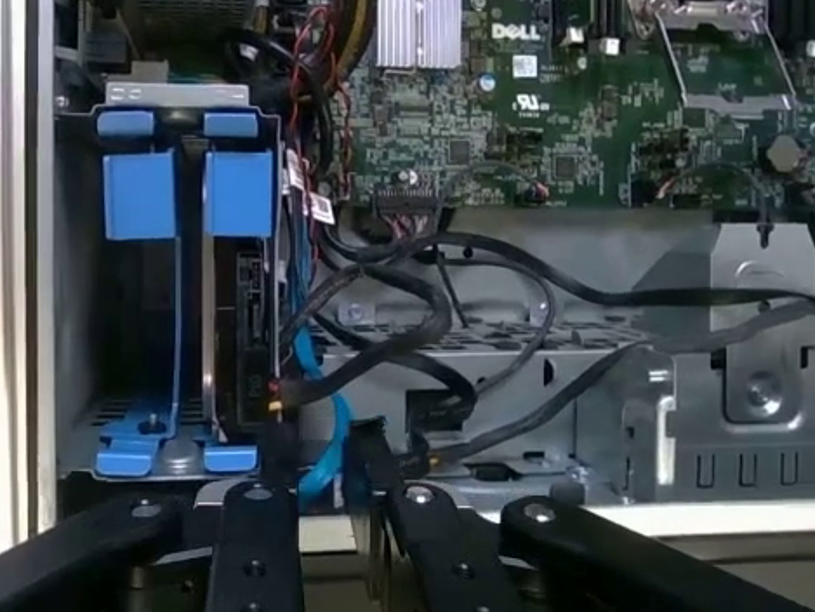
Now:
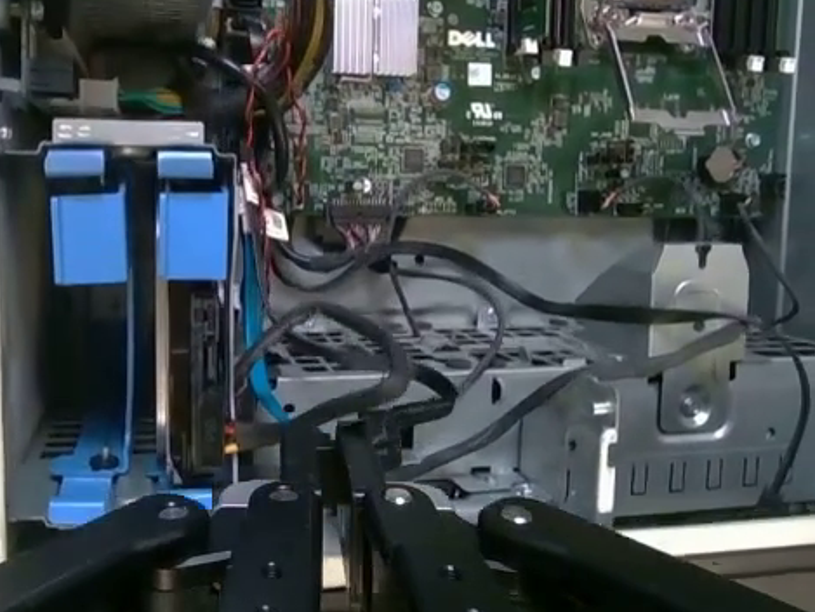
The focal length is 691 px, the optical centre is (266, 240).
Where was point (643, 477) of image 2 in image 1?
[710, 468]
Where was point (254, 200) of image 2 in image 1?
[299, 185]
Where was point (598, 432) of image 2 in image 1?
[655, 401]
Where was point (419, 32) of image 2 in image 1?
[463, 25]
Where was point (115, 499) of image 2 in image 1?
[161, 459]
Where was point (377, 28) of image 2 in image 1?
[421, 22]
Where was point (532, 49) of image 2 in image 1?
[578, 38]
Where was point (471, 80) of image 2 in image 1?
[516, 72]
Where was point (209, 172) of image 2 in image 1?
[254, 131]
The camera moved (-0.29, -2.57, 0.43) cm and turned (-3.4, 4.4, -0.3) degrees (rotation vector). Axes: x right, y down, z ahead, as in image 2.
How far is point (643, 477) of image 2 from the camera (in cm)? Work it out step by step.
Same point in image 1: (710, 468)
Lens distortion: small
With the camera's turn undone = (710, 468) rotated by (3.4, -4.4, 0.3) degrees = (631, 417)
Disparity in y = 417 - 477 = -60 px
Pixels from centre = 417 - 240 = 177 px
Depth = (focal length · move down - pixels from centre · move ahead) / disparity = (691 · (-2.57) - 177 · 0.43) / (-60) = (-1775.87 - 76.11) / (-60) = -1851.98 / (-60) = 30.9 cm
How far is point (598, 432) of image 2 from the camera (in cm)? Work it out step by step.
Same point in image 1: (655, 401)
Lens distortion: small
With the camera's turn undone = (655, 401) rotated by (3.4, -4.4, 0.3) degrees = (583, 355)
Disparity in y = 355 - 432 = -77 px
Pixels from centre = 355 - 240 = 115 px
Depth = (focal length · move down - pixels from centre · move ahead) / disparity = (691 · (-2.57) - 115 · 0.43) / (-77) = (-1775.87 - 49.45) / (-77) = -1825.32 / (-77) = 23.7 cm
